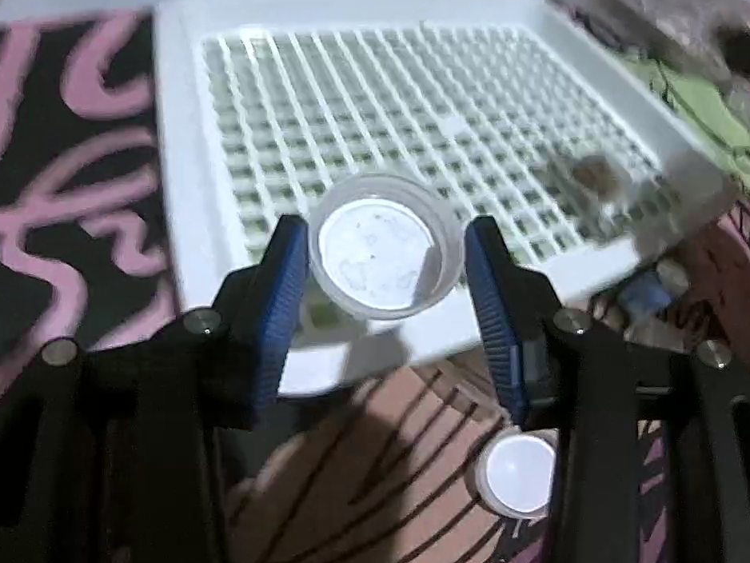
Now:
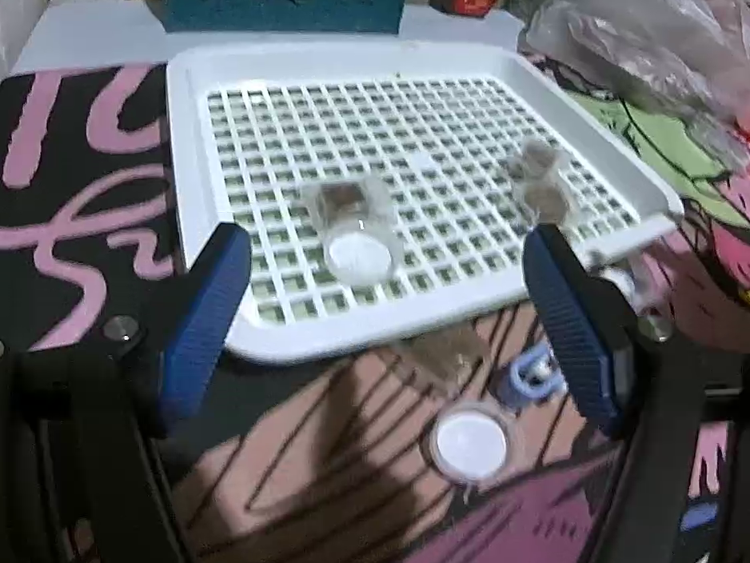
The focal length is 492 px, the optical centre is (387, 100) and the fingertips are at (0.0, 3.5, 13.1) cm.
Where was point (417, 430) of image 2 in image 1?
[461, 458]
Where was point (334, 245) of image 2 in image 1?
[358, 229]
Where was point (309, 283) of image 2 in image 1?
[328, 278]
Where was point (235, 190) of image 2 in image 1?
[237, 162]
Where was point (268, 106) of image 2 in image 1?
[274, 59]
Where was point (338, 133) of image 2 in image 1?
[357, 91]
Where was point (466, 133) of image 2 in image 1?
[501, 94]
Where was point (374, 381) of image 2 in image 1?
[411, 399]
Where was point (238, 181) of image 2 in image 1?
[241, 150]
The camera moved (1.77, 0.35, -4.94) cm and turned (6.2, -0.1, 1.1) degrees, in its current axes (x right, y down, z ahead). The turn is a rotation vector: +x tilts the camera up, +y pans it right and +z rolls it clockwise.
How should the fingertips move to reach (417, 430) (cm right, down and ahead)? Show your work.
In image 1: (461, 458)
Lens distortion: too large to triangulate
Depth by eye: about 18.3 cm
Right of the camera: about 1.3 cm
Down from the camera: about 14.6 cm
From the fingertips = (right, down, depth) - fingertips = (1.3, 14.6, 18.3) - (0.0, 3.5, 13.1) = (1.3, 11.1, 5.2) cm
Is that point where the fingertips would close? no
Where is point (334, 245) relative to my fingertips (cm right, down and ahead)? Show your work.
In image 1: (358, 229)
Lens distortion: small
Corrected for the turn = (358, 229) rotated by (-6.2, 0.1, -1.1) degrees = (361, 288)
Disparity in y = 288 - 245 = 43 px
Pixels from centre = 288 - 100 = 188 px
Depth = (focal length * move down - pixels from centre * move ahead) / disparity = (492 * 0.35 - 188 * (-4.94)) / 43 = (172.2 - (-928.72)) / 43 = 1100.92 / 43 = 25.6 cm
Right of the camera: about -2.8 cm
Down from the camera: about 7.8 cm
From the fingertips = (right, down, depth) - fingertips = (-2.8, 7.8, 25.6) - (0.0, 3.5, 13.1) = (-2.8, 4.3, 12.5) cm
Is that point where the fingertips would close? no
